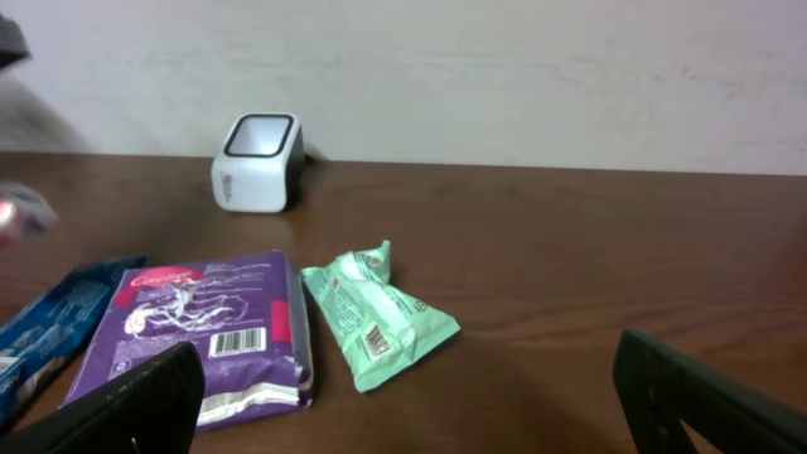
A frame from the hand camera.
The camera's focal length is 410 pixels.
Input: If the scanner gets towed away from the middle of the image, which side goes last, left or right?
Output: right
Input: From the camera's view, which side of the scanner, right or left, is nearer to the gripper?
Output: right
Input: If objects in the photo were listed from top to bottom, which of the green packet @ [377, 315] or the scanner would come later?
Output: the green packet
